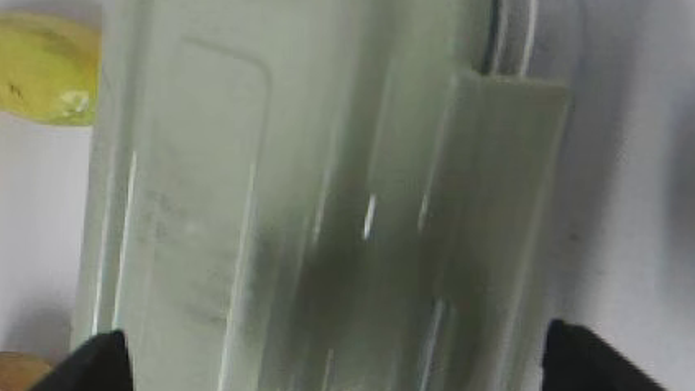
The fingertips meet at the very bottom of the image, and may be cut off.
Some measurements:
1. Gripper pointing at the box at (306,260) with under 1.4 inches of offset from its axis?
yes
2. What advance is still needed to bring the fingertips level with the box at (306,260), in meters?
0.008 meters
